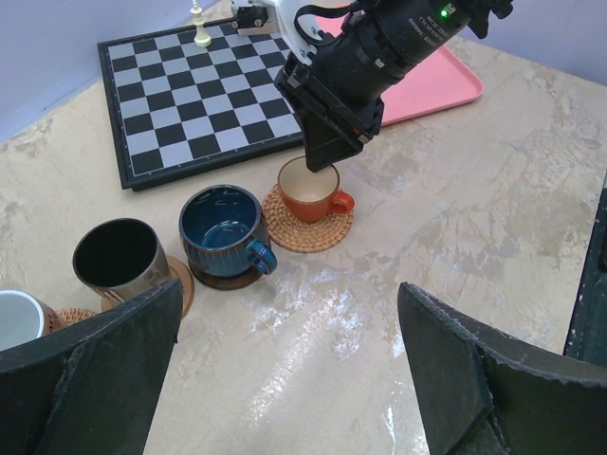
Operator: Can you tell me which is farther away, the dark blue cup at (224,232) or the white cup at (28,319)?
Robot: the dark blue cup
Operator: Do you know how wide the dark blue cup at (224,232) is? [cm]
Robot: 7.9 centimeters
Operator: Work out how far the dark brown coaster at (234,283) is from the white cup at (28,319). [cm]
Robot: 17.2 centimeters
